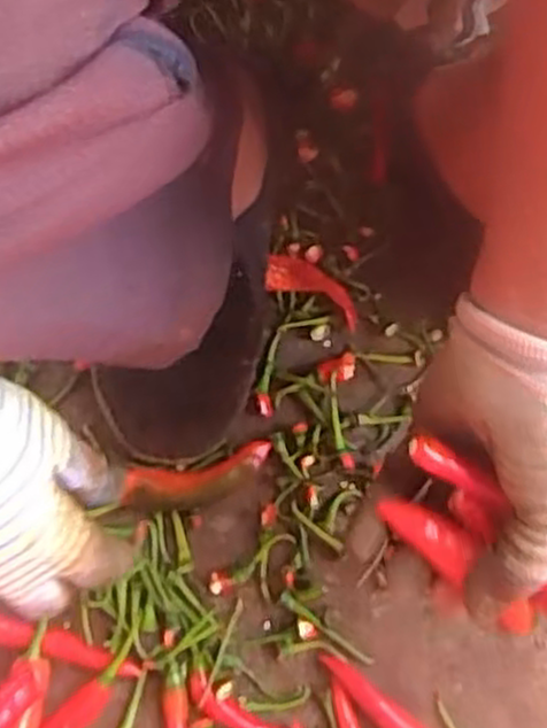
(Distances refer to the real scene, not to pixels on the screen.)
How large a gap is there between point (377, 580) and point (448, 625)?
47 mm

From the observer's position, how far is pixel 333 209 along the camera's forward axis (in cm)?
54.3

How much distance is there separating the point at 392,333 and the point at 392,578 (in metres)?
0.192

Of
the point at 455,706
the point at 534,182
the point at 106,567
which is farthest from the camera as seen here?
the point at 455,706

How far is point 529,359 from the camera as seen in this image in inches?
12.95

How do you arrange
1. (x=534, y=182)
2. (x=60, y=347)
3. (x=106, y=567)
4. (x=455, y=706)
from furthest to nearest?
(x=455, y=706) > (x=106, y=567) > (x=60, y=347) > (x=534, y=182)

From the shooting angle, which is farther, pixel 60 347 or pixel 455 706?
pixel 455 706

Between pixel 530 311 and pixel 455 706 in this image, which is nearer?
pixel 530 311

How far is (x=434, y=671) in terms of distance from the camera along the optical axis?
0.513m

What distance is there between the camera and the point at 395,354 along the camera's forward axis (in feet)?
1.776

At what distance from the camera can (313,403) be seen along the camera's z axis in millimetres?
537

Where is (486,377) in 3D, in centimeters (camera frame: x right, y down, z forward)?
(8.5, 0.5, 34.2)

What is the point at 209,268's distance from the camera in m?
0.433

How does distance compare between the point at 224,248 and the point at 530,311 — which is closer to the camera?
the point at 530,311

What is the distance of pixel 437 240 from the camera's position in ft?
1.761

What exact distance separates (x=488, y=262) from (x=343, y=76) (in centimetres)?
24.4

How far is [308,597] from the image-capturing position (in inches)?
20.29

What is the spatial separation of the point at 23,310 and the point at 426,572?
0.204 metres

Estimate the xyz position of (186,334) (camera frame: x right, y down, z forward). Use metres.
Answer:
(-0.042, -0.016, 0.430)

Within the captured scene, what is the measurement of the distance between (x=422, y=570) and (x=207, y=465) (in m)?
0.186

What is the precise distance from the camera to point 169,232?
405 mm

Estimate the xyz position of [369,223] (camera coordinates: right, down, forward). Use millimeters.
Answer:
(62, -91, 542)

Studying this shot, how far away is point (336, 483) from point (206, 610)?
10.1 cm
